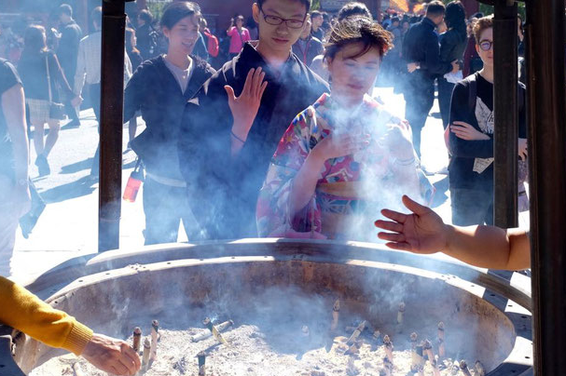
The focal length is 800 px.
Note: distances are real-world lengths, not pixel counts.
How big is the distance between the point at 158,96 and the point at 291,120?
1063 millimetres

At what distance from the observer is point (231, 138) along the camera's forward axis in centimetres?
307

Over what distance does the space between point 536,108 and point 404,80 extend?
332 inches

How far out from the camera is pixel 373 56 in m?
2.73

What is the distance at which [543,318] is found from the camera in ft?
4.04

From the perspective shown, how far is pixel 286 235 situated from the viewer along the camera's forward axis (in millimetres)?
2825

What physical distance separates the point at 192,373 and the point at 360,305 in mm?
621

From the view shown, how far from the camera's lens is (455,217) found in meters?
4.46

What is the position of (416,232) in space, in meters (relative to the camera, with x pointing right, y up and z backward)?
(0.29, -0.10, -1.73)

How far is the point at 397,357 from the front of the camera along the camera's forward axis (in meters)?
2.40

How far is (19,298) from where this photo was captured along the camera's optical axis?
1738 mm

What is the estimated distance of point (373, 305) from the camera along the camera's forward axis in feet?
8.46

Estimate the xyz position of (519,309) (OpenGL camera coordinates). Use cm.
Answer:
(62, -32, -209)

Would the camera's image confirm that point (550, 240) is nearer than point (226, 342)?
Yes

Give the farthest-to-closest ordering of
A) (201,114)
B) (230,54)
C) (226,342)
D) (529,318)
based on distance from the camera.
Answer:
(230,54), (201,114), (226,342), (529,318)

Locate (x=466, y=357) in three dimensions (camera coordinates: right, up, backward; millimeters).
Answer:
(531, -492, -2303)

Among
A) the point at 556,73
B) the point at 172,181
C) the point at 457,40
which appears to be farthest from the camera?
the point at 457,40

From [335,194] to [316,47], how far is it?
286 inches

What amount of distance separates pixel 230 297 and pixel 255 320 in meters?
0.11

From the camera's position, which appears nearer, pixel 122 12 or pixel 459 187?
pixel 122 12

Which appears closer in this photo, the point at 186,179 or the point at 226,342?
the point at 226,342

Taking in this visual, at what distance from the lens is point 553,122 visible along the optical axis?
1.20 meters

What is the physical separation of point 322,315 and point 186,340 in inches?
17.9
